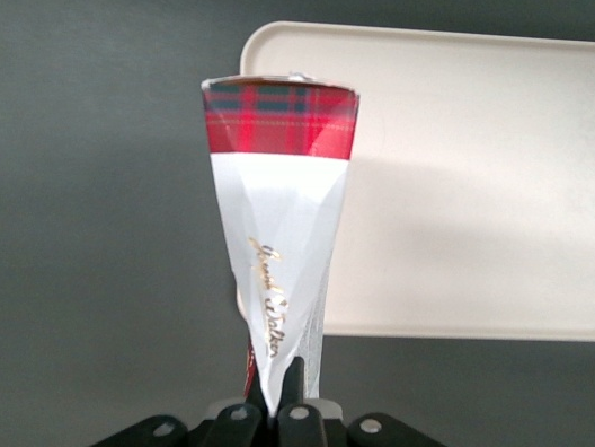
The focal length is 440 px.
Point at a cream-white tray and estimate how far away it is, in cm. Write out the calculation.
Position in the image: (504, 195)
Opposite edges: (440, 336), (458, 34)
Span in the image = sqrt((458 - 440)^2 + (336 - 34)^2) = 303 px
Physical span ≈ 27.0 cm
Distance from the camera = focal length * physical span / span in the image = 440 * 27.0 / 303 = 39.2 cm
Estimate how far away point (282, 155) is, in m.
0.129
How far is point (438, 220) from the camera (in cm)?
39.5
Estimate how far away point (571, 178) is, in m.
0.390
